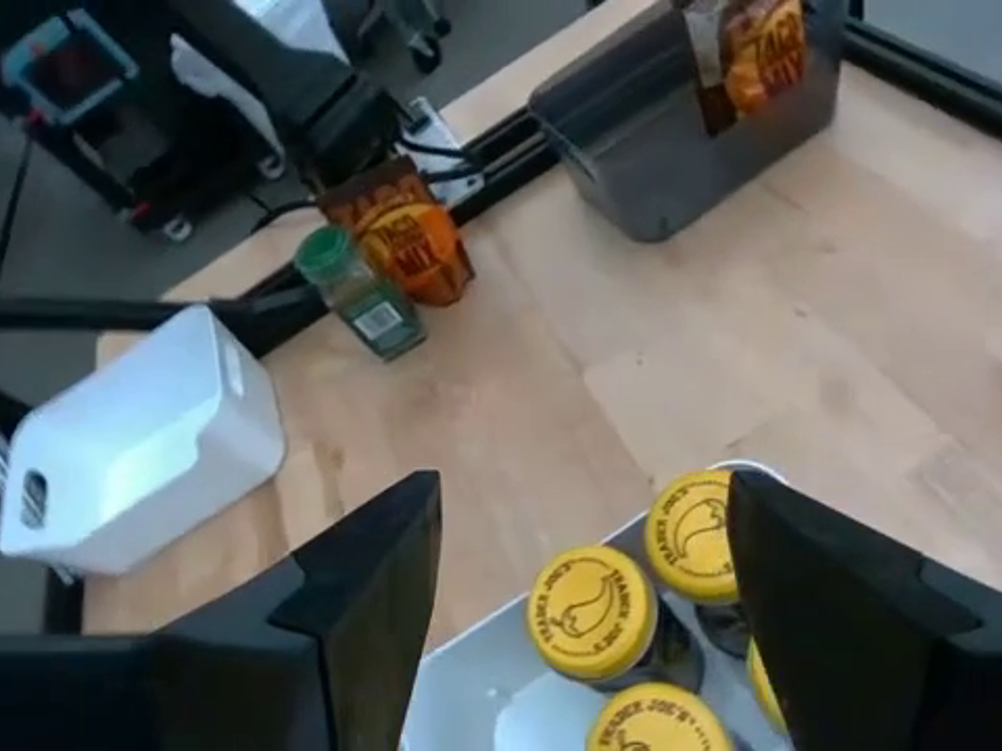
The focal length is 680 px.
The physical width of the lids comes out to 0.048 m.
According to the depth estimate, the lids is 0.249 m from the camera.
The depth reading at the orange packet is 0.427 m.
